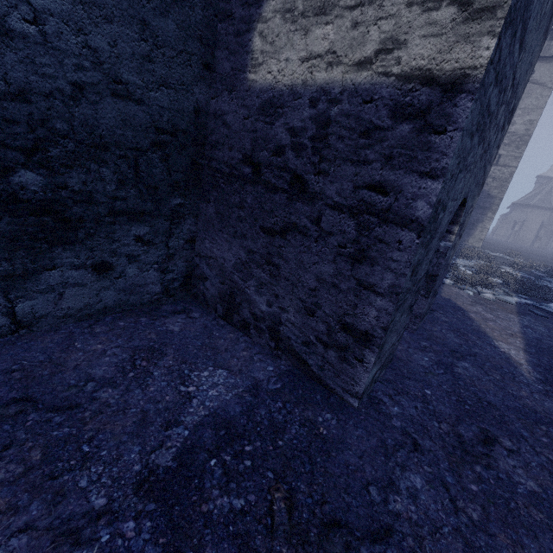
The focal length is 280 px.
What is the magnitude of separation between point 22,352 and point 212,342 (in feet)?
5.09

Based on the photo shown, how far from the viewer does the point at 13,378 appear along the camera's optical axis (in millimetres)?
2014

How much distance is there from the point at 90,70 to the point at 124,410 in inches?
103

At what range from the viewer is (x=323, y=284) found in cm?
247

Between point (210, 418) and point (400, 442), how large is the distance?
1508 millimetres

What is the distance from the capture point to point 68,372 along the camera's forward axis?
2.17 metres

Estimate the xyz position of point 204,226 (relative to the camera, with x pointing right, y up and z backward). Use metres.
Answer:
(-0.88, 0.61, -3.38)

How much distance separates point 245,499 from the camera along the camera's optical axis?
1.58 metres

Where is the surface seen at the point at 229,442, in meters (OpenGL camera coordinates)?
(-0.32, -1.14, -1.89)

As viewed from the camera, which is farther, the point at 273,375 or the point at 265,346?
the point at 265,346

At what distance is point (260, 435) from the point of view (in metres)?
2.00

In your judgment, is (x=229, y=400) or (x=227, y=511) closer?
(x=227, y=511)

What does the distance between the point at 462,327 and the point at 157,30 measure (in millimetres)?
5839

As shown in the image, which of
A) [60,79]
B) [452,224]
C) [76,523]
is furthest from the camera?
[452,224]

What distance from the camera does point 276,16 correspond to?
7.82 feet

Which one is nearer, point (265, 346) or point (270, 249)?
point (270, 249)

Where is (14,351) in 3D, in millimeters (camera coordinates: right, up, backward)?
(-2143, -611, -2260)

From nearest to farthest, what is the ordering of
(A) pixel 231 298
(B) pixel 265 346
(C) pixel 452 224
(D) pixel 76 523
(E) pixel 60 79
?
1. (D) pixel 76 523
2. (E) pixel 60 79
3. (B) pixel 265 346
4. (A) pixel 231 298
5. (C) pixel 452 224

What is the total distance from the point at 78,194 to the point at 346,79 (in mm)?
2410

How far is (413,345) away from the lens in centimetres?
385

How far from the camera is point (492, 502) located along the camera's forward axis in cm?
189

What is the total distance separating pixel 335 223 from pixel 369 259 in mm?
414

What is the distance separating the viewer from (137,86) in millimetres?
2461
